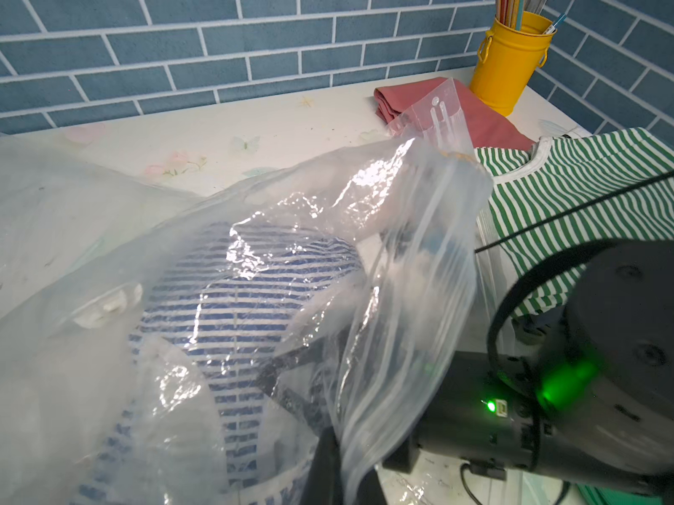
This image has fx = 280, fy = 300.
<question>How far into the scene is point (37, 71), counting from the camera?
[A] 39 cm
[B] 66 cm
[C] 111 cm</question>
<answer>A</answer>
<question>How far from the camera would you say point (535, 26) is?
[A] 88 cm
[B] 317 cm
[C] 167 cm
[D] 47 cm</question>
<answer>D</answer>
<question>What's the depth of point (334, 434) in this frame?
[A] 8 cm
[B] 5 cm
[C] 13 cm</question>
<answer>A</answer>
<question>What is the distance between the camera and point (197, 112)?
[A] 17 cm
[B] 28 cm
[C] 45 cm</question>
<answer>C</answer>
<question>the depth at point (568, 54)?
[A] 37 cm
[B] 25 cm
[C] 55 cm
[D] 81 cm</question>
<answer>C</answer>
